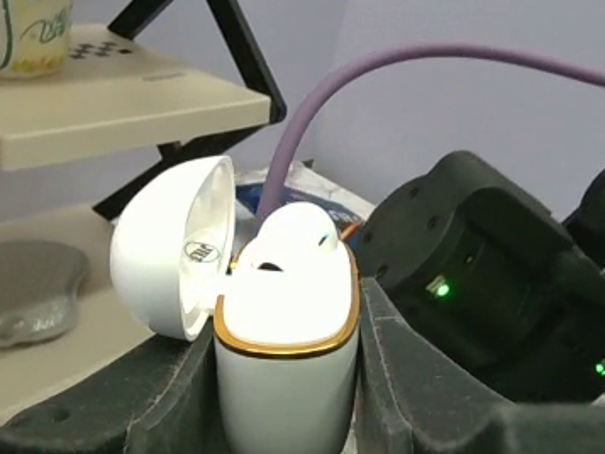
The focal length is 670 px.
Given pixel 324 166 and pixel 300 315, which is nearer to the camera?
pixel 300 315

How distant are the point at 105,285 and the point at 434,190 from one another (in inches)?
17.67

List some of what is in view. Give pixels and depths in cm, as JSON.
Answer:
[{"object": "white charging case", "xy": [283, 405], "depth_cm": 9.5}]

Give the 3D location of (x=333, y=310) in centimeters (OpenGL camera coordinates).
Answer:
(0.5, -1.3, -10.1)

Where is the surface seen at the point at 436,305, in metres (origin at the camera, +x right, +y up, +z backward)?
(0.049, -0.029, -0.241)

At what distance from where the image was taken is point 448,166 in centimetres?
25.2

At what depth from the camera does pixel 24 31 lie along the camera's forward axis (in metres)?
0.483

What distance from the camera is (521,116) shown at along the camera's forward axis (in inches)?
32.89

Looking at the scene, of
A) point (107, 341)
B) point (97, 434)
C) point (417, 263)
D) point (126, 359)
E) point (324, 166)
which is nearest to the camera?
point (97, 434)

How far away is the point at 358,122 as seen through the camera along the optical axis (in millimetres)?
1027

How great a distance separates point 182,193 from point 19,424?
42 millimetres

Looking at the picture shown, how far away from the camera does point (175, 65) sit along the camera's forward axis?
0.602 metres

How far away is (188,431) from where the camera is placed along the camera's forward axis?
0.282 ft

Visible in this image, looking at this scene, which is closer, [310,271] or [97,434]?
[97,434]

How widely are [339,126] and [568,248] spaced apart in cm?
82.6

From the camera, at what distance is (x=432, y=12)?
0.890m

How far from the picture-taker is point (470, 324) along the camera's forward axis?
24.8 centimetres

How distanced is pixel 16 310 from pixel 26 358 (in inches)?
1.72
